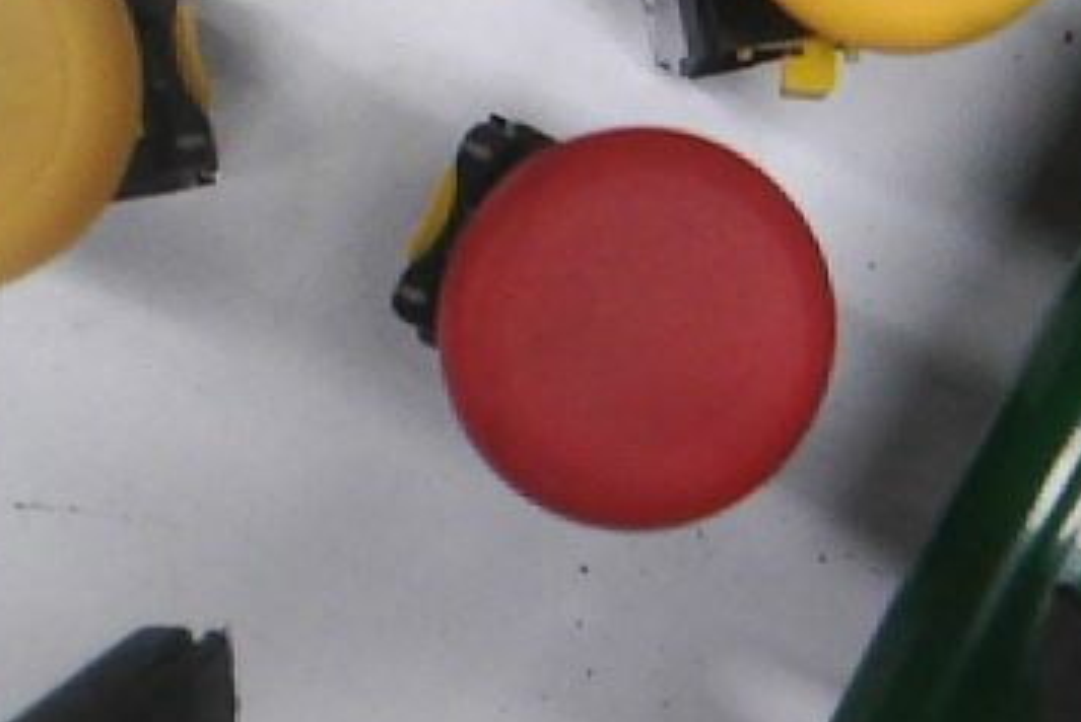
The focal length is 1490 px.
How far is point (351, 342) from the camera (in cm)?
21.0
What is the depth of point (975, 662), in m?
0.159
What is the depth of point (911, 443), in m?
0.227
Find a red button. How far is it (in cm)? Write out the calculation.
Pixel: (634, 324)
Edge pixels: (636, 132), (636, 525)
Apparent span = 525 − 132 = 393 px
Physical span ≈ 3.7 cm
Distance = focal length × physical span ÷ apparent span = 1490 × 3.7 ÷ 393 = 14.0 cm
